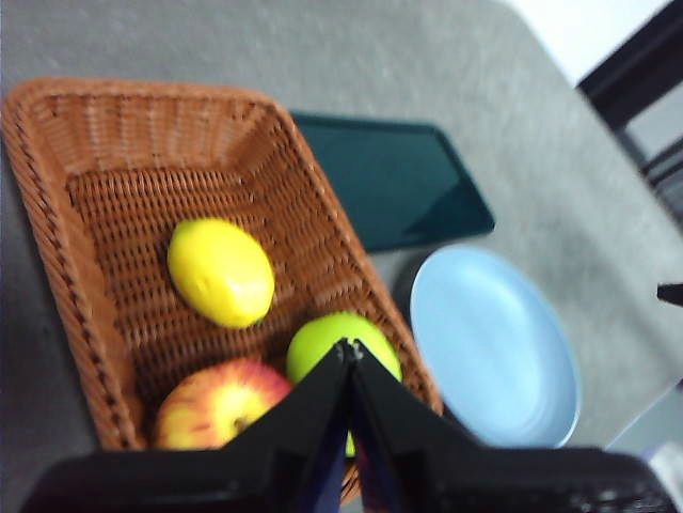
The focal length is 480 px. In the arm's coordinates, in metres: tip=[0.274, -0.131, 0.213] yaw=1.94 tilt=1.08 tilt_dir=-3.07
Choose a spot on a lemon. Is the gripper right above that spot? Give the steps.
Lemon: pixel (221, 270)
Where the gripper would land: (178, 495)
Error right in the image ≈ -0.013 m (measured in the arm's xy plane; from this camera angle, the point appears right of the landing spot)
Error up in the image ≈ 0.109 m
Image right, in the arm's axes = (cos(yaw), sin(yaw)) = (cos(1.94), sin(1.94)) = (-0.361, 0.933)
Image up, in the arm's axes = (-sin(yaw), cos(yaw)) = (-0.933, -0.361)
Move = error right · image right + error up · image up = -0.013 · (-0.361, 0.933) + 0.109 · (-0.933, -0.361) = (-0.097, -0.051) m
Target = tip + move = (0.274, -0.131) + (-0.097, -0.051) = (0.177, -0.182) m
Distance to move = √((-0.097)² + (-0.051)²) = 0.110 m
Lined up (within 0.02 m)? 0.110 ≥ 0.02, so no
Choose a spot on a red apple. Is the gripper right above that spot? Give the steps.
Red apple: pixel (219, 401)
Where the gripper would land: (178, 495)
Error right in the image ≈ -0.004 m
Error up in the image ≈ 0.027 m
Image right, in the arm's axes = (cos(yaw), sin(yaw)) = (cos(1.94), sin(1.94)) = (-0.361, 0.933)
Image up, in the arm's axes = (-sin(yaw), cos(yaw)) = (-0.933, -0.361)
Move = error right · image right + error up · image up = -0.004 · (-0.361, 0.933) + 0.027 · (-0.933, -0.361) = (-0.024, -0.013) m
Target = tip + move = (0.274, -0.131) + (-0.024, -0.013) = (0.250, -0.144) m
Distance to move = √((-0.024)² + (-0.013)²) = 0.027 m
Lined up (within 0.02 m)? 0.027 ≥ 0.02, so no
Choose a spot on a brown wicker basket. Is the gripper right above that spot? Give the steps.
Brown wicker basket: pixel (118, 140)
Where the gripper would land: (178, 495)
Error right in the image ≈ -0.092 m
Error up in the image ≈ 0.213 m
Image right, in the arm's axes = (cos(yaw), sin(yaw)) = (cos(1.94), sin(1.94)) = (-0.361, 0.933)
Image up, in the arm's axes = (-sin(yaw), cos(yaw)) = (-0.933, -0.361)
Move = error right · image right + error up · image up = -0.092 · (-0.361, 0.933) + 0.213 · (-0.933, -0.361) = (-0.166, -0.163) m
Target = tip + move = (0.274, -0.131) + (-0.166, -0.163) = (0.108, -0.294) m
Distance to move = √((-0.166)² + (-0.163)²) = 0.233 m
Lined up (within 0.02 m)? 0.233 ≥ 0.02, so no
